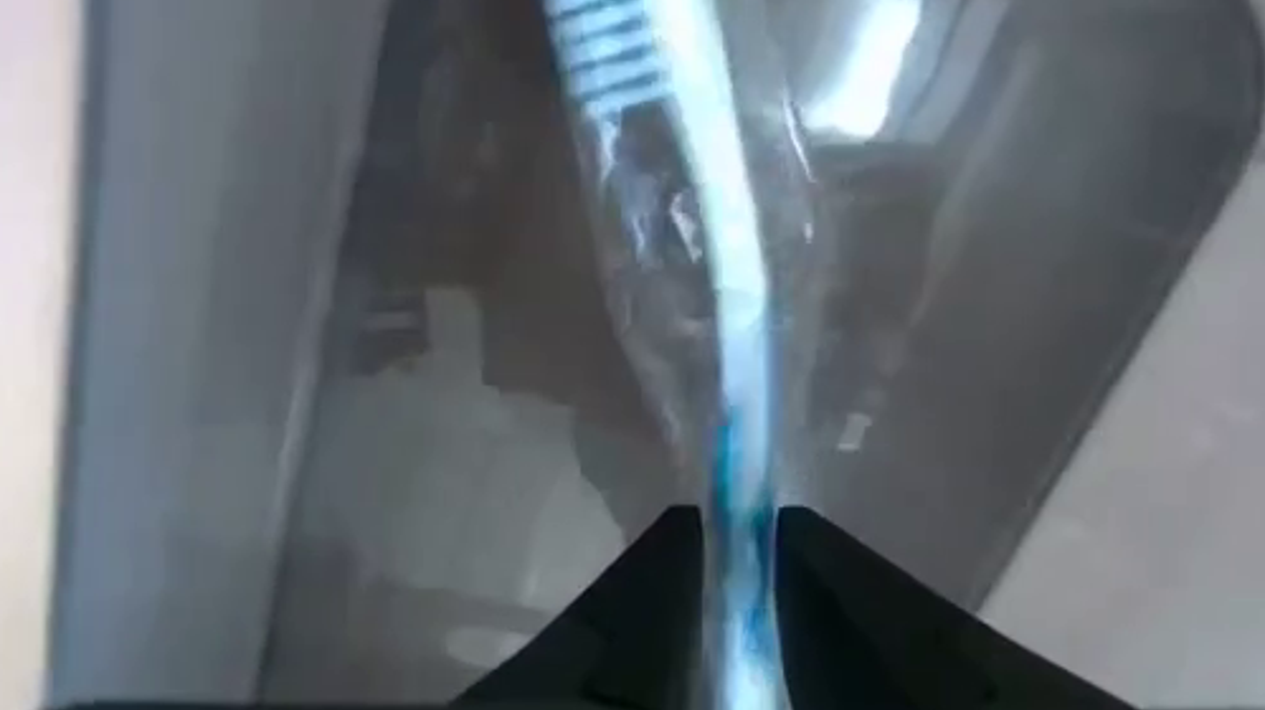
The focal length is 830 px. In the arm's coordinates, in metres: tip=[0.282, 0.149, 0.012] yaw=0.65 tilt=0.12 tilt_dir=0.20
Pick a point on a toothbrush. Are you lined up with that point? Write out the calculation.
Toothbrush: at (629, 3)
Where the gripper would land: (741, 538)
Offset right in the picture ≈ -0.013 m
Offset up in the picture ≈ 0.065 m
Picture right, in the arm's axes = (cos(yaw), sin(yaw)) = (cos(0.65), sin(0.65)) = (0.796, 0.605)
Picture up, in the arm's axes = (-sin(yaw), cos(yaw)) = (-0.605, 0.796)
Move = offset right × picture right + offset up × picture up = -0.013 × (0.796, 0.605) + 0.065 × (-0.605, 0.796) = (-0.050, 0.044) m
Target = tip + move = (0.282, 0.149) + (-0.050, 0.044) = (0.232, 0.193) m
Distance to move = √((-0.050)² + 0.044²) = 0.067 m
Lined up (within 0.02 m)? 0.067 ≥ 0.02, so no
